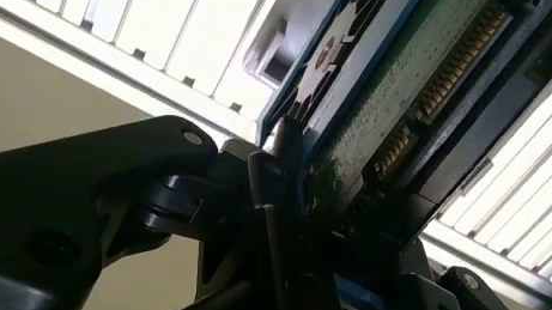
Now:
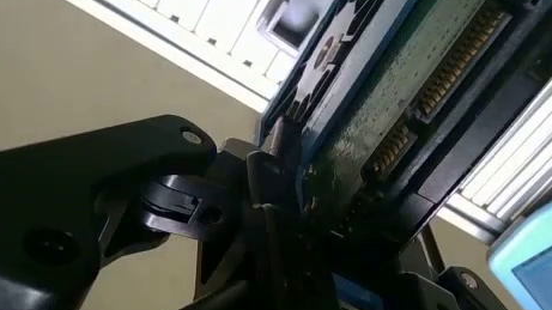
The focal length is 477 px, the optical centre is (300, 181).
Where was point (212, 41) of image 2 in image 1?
[189, 81]
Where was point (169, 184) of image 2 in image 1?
moved
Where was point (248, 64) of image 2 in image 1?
[236, 107]
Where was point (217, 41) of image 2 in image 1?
[195, 80]
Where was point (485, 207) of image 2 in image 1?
[535, 271]
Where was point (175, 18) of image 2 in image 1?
[141, 54]
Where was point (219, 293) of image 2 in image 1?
on the gripper
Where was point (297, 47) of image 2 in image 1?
hidden
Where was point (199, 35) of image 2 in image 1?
[172, 74]
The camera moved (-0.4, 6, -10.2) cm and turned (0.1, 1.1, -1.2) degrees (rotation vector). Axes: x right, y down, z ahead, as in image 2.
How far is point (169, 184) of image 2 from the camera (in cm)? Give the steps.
In image 1: it moved, so can't triangulate
Estimated depth ≈ 10.5 cm
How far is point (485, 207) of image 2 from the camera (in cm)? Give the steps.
In image 1: (535, 271)
Lens distortion: small
With the camera's turn undone = (535, 271) rotated by (-0.1, -1.1, 1.2) degrees = (522, 276)
Shift in y = 276 − 207 = 69 px
Pixels from centre = 276 − 181 = 95 px
Depth = (focal length × move down − pixels from centre × move ahead) ÷ shift = (477 × 6 − 95 × (-10.2)) ÷ 69 = (2862 − (-969)) ÷ 69 = 3831 ÷ 69 = 55.5 cm
